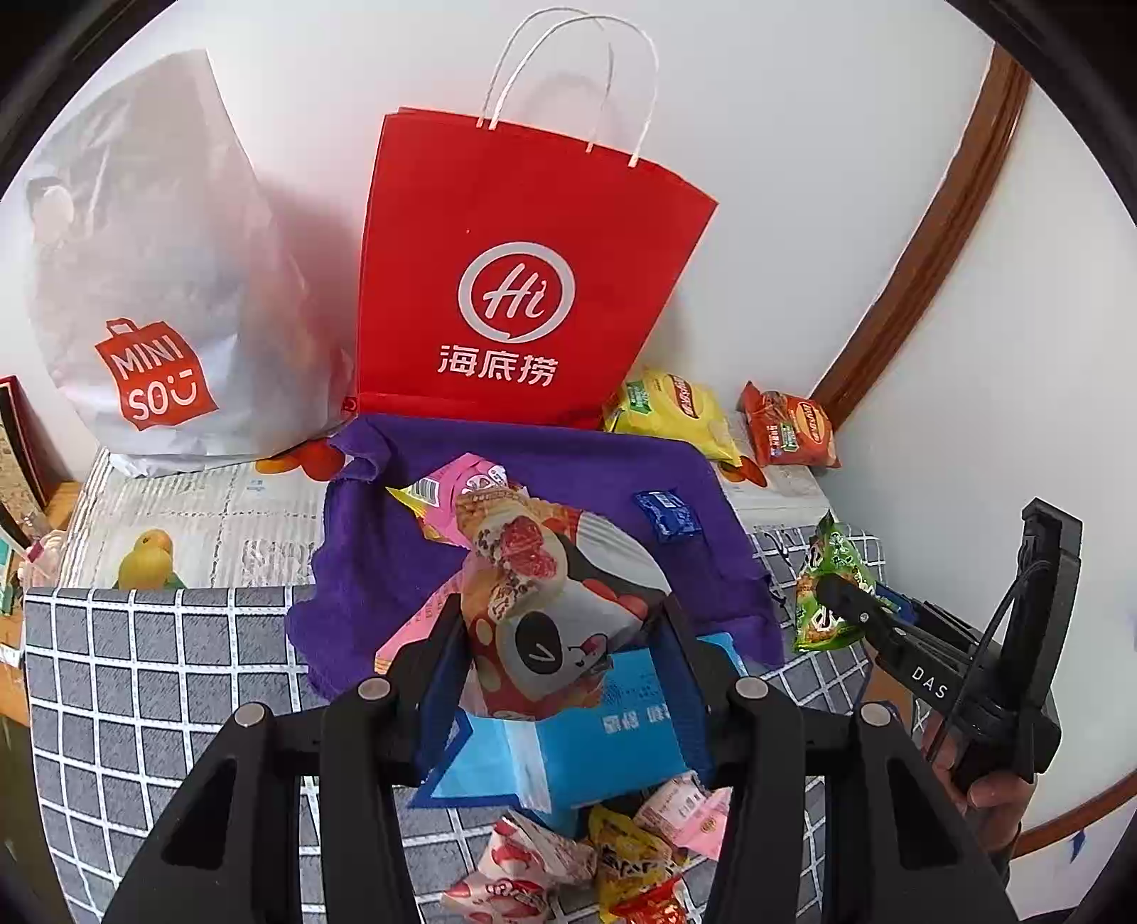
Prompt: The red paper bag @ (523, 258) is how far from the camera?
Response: The camera is 26.5 centimeters from the red paper bag @ (523, 258).

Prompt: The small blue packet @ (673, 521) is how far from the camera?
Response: The camera is 38.3 centimeters from the small blue packet @ (673, 521).

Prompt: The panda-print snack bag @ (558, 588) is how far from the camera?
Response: The camera is 9.3 centimeters from the panda-print snack bag @ (558, 588).

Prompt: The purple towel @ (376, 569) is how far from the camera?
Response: The camera is 27.1 centimeters from the purple towel @ (376, 569).

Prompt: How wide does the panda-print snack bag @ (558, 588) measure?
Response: 5.0 centimeters

